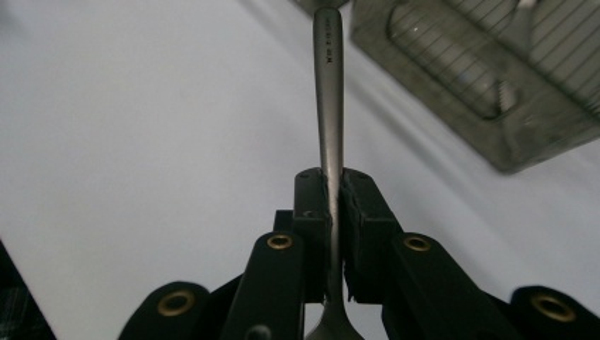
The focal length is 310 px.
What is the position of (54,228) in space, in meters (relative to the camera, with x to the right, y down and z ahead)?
(-0.159, 0.038, 0.198)

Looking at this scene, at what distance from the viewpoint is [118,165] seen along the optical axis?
208 mm

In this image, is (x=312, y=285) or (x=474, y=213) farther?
(x=474, y=213)

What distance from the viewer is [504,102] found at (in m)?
0.154

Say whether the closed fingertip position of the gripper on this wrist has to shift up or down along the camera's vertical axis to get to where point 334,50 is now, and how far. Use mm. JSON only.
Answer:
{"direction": "up", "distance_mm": 40}

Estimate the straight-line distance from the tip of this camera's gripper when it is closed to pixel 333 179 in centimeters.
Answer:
2.1

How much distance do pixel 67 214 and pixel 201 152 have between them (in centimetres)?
9.6

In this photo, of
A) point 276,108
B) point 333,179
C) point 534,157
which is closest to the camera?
point 333,179

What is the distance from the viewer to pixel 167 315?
2.08 inches

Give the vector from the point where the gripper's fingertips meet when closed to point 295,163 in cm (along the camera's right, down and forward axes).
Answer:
(-1.2, -1.1, 8.9)

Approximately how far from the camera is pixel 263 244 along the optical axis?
6.9 centimetres

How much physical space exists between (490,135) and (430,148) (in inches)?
1.35

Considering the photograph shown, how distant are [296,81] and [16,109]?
20.8 cm

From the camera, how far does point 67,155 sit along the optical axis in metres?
0.213

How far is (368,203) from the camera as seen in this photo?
0.260 ft

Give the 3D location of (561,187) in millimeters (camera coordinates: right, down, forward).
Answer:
(160, 11, 187)

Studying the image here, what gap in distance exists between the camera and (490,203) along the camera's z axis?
0.612ft

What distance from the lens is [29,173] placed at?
0.210 meters

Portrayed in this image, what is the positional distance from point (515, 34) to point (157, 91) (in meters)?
0.266

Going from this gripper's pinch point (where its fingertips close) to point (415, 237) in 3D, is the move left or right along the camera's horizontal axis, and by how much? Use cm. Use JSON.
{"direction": "right", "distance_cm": 1.8}

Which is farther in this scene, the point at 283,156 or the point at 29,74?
the point at 29,74

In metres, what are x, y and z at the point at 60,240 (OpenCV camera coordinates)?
(-0.154, 0.045, 0.196)

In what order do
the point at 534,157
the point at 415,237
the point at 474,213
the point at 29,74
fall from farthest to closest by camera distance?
the point at 29,74, the point at 474,213, the point at 534,157, the point at 415,237

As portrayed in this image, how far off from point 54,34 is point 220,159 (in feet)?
0.588

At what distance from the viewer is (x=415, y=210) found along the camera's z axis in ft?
0.618

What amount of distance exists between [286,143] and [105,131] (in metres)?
0.130

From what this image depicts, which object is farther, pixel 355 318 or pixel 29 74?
pixel 29 74
